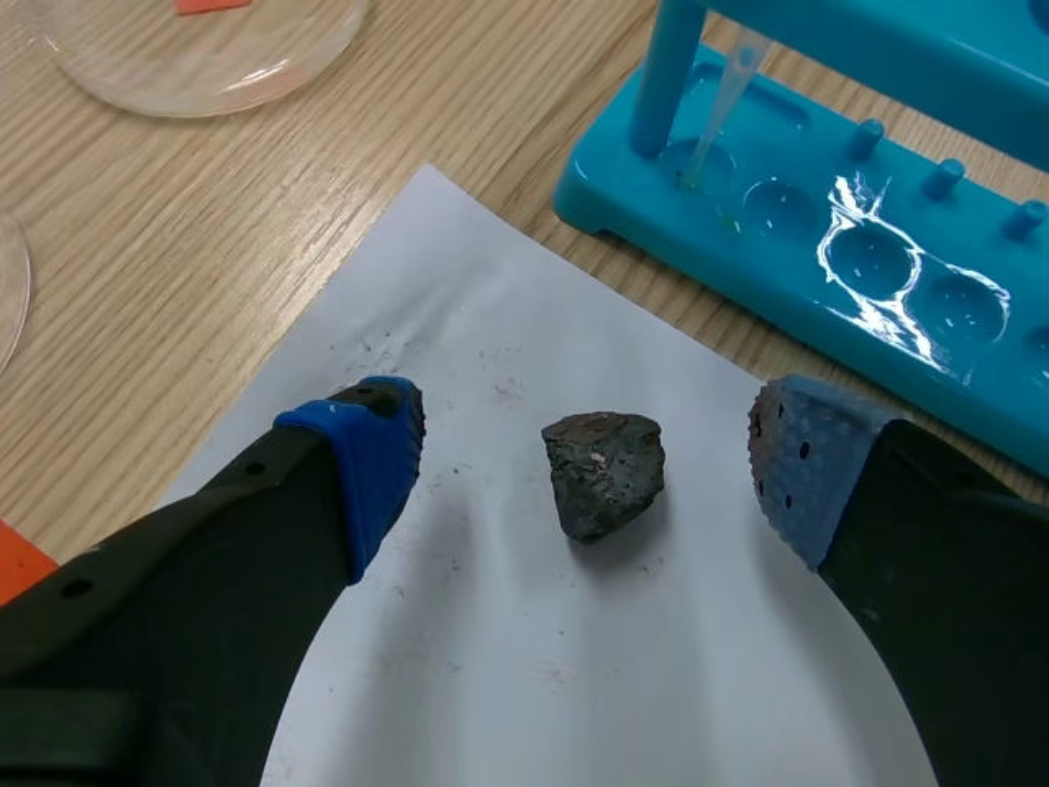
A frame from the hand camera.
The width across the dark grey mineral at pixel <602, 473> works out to 21 millimetres.
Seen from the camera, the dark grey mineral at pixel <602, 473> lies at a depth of 118 millimetres.
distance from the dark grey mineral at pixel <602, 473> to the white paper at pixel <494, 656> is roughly 41 millimetres
